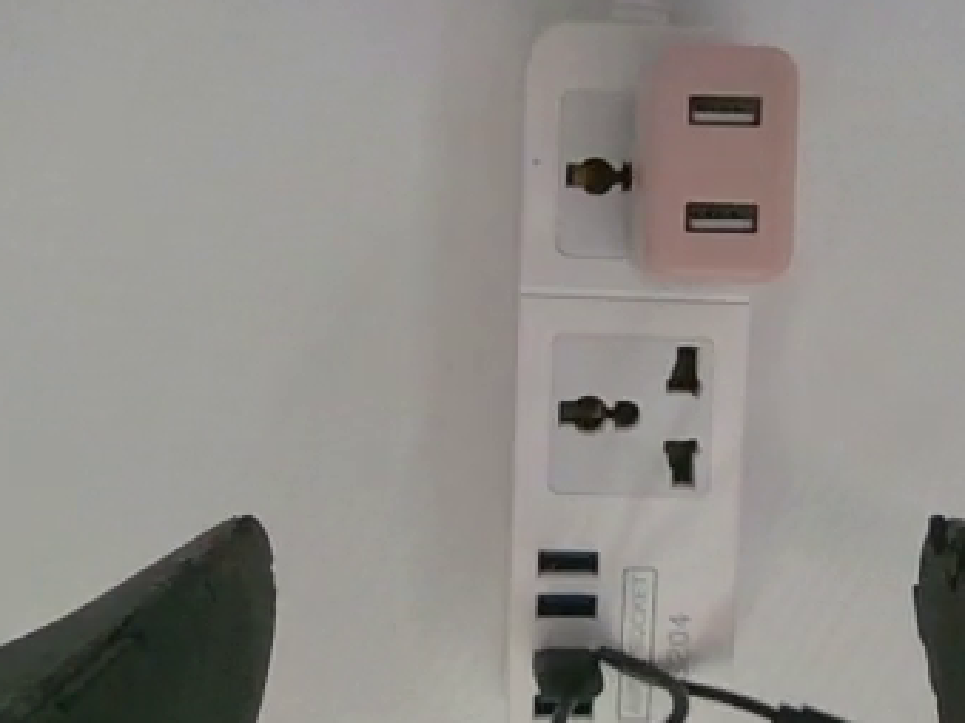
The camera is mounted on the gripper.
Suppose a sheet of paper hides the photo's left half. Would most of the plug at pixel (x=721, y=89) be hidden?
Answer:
No.
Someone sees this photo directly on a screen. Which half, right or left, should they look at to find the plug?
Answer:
Right.
